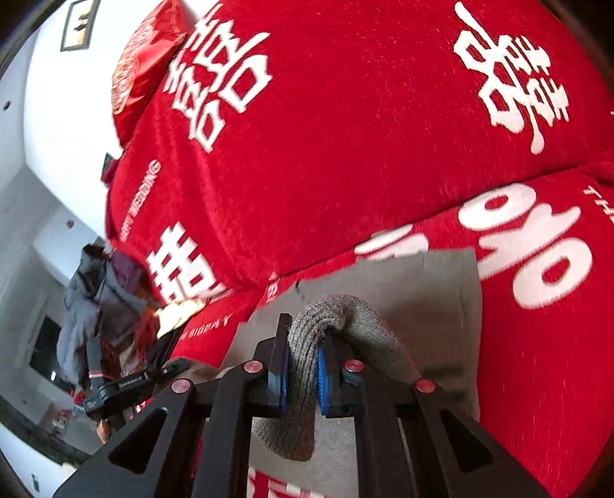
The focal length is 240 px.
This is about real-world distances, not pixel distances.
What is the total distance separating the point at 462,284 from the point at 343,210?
7.66 inches

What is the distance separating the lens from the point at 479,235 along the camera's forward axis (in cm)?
23.3

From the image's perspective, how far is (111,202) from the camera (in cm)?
64.8

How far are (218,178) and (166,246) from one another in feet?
1.148

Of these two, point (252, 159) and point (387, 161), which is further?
point (252, 159)

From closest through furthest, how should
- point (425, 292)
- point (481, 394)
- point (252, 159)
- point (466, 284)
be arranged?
point (481, 394)
point (466, 284)
point (425, 292)
point (252, 159)

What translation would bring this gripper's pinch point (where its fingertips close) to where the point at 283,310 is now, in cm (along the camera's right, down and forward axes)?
(-3.2, 5.1, 28.2)

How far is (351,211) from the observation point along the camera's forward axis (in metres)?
0.334

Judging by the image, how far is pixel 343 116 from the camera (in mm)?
251

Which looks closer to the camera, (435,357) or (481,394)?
(481,394)

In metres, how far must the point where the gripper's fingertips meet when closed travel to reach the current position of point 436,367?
0.138

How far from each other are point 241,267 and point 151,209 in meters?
0.347

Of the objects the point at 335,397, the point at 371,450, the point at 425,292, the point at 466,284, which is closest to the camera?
the point at 371,450

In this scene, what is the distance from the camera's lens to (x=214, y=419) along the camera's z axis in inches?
2.11

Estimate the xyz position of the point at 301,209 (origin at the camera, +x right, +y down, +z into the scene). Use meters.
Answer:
(0.000, -0.079, 0.356)

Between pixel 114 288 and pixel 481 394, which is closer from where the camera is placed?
pixel 481 394

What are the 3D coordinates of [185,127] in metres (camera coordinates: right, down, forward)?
(-0.231, -0.268, 0.375)

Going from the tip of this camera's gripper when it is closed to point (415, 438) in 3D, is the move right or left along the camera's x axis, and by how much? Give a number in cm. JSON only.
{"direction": "right", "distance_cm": 3.5}

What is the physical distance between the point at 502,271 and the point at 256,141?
0.369m

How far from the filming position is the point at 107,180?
2.201 feet

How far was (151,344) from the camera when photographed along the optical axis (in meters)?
0.669

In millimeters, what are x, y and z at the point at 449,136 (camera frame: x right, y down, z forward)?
(176, -149, 210)

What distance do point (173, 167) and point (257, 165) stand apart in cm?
26.4

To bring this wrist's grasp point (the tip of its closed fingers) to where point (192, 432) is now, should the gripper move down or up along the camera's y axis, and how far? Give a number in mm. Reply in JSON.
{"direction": "down", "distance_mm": 20}

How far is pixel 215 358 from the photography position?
495 mm

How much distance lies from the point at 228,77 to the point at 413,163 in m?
0.307

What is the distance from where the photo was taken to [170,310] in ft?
2.422
